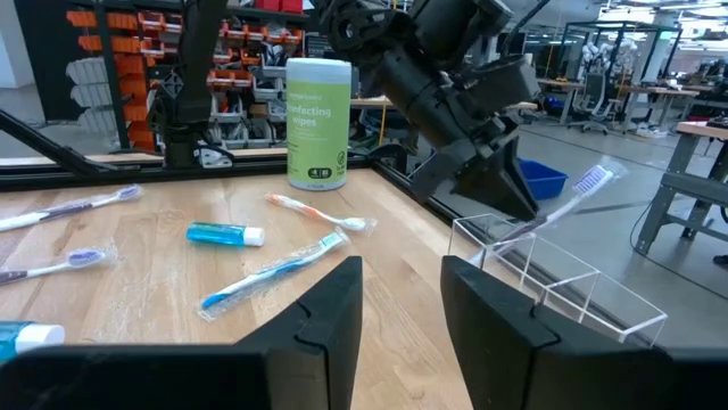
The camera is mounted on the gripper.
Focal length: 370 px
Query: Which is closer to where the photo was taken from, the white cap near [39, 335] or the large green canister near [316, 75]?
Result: The white cap
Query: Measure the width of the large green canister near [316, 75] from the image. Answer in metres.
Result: 0.10 metres
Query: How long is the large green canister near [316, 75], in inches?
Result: 8 inches
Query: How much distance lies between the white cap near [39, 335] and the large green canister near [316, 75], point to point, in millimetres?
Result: 452 millimetres
